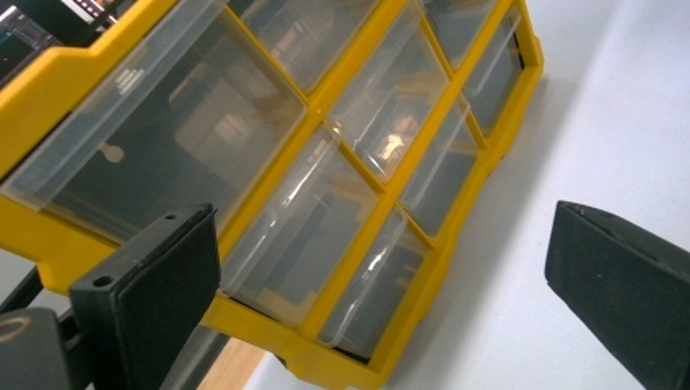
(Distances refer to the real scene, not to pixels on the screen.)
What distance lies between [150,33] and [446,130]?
0.752ft

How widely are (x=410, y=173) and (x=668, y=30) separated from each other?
317 mm

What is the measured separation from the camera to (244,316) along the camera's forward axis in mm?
200

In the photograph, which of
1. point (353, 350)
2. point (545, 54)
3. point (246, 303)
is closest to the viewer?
point (246, 303)

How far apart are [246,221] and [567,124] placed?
1.097 ft

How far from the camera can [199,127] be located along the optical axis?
0.169 m

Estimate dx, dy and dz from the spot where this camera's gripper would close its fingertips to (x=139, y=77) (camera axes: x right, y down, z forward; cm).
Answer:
(-9.2, -5.3, 2.6)

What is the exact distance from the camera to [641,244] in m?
0.069

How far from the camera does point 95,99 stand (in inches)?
5.20

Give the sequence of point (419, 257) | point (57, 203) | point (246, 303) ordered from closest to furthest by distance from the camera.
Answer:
point (57, 203)
point (246, 303)
point (419, 257)

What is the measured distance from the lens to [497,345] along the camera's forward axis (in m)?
0.276

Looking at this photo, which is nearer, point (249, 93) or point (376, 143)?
point (249, 93)

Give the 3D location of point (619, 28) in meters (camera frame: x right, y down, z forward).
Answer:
(0.304, -0.184, 0.387)

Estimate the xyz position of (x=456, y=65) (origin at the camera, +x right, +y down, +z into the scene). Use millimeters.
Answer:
(97, -111, 303)

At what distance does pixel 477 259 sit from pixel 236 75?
0.856ft

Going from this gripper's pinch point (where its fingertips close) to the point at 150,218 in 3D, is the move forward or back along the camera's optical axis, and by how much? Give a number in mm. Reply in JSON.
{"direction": "forward", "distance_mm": 47}

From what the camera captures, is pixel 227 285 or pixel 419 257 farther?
pixel 419 257

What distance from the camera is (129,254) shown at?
0.067 metres

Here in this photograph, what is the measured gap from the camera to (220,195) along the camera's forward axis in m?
0.181

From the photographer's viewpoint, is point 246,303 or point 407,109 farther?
point 407,109

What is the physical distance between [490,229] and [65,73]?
0.329 m

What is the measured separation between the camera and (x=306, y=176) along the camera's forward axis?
21.1cm

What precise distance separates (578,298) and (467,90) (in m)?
0.263

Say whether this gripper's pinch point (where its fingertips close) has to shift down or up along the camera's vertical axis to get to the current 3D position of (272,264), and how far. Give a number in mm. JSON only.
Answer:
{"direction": "down", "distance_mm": 36}

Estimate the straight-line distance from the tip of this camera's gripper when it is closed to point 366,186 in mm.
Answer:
146

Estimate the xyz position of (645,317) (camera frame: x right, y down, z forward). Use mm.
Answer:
(58, 24, 67)

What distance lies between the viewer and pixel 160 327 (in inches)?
2.64
